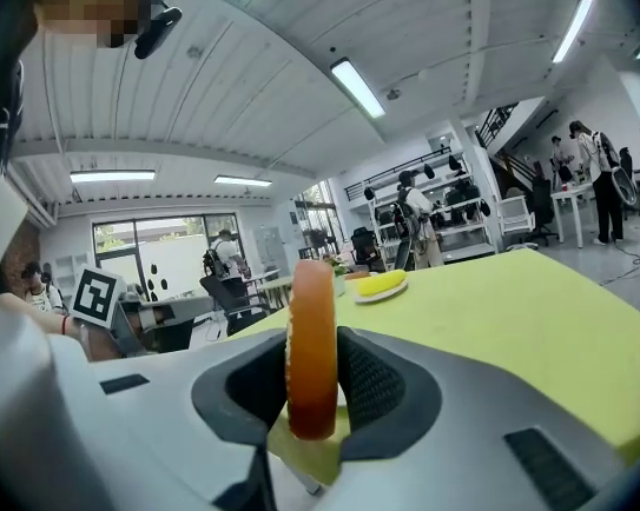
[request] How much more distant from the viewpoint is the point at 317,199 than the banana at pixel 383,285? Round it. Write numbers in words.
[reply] Four hundred ninety-five centimetres
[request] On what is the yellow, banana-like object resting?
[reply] It is resting on a pale dish on the table.
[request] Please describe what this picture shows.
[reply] A gripper holds an orange-brown, elongated object near a yellow-green table in a bright, open workspace where several people are standing or working in the background.
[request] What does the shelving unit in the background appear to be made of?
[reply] Apparently white-painted metal
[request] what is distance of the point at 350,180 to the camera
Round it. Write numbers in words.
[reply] Five hundred forty centimetres
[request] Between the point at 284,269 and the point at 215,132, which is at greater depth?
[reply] The point at 284,269
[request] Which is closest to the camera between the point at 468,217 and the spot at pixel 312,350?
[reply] The spot at pixel 312,350
